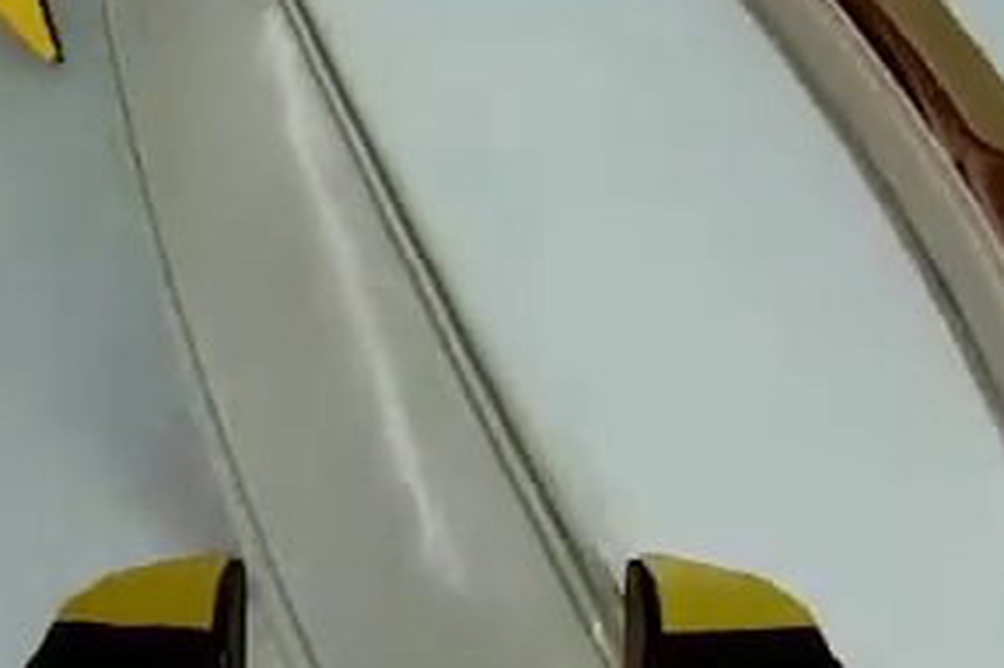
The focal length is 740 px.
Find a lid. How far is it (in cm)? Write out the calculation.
Pixel: (348, 365)
Edge pixels: (214, 420), (454, 322)
Apparent size = √((454 - 214)² + (420 - 322)²) = 259 px
Real size ≈ 5.2 cm
Distance = focal length × real size / apparent size = 740 × 5.2 / 259 = 14.9 cm
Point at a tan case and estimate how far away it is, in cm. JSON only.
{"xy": [907, 103], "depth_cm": 15.3}
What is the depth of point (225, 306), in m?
0.15
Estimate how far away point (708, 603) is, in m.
0.09
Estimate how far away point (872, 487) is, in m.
0.13
